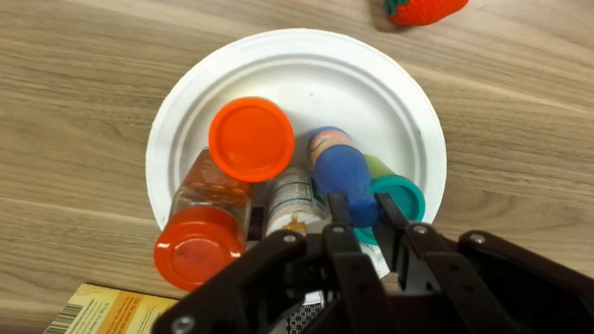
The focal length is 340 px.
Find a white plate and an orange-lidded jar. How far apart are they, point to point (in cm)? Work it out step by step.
White plate: at (297, 42), depth ≈ 21.6 cm
Orange-lidded jar: at (251, 139), depth ≈ 20.1 cm
Gap across the image ≈ 6.8 cm
Depth gap = 21.6 − 20.1 = 1.5 cm
Straight-line distance = √(gap across the image² + depth gap²) = √(6.8² + 1.5²) = 7.0 cm
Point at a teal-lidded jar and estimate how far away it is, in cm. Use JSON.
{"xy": [405, 195], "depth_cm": 19.9}
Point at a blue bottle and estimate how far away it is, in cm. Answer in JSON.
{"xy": [343, 168], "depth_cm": 18.4}
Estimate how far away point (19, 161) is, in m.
0.258
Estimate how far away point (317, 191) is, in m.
0.231
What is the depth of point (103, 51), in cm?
23.1
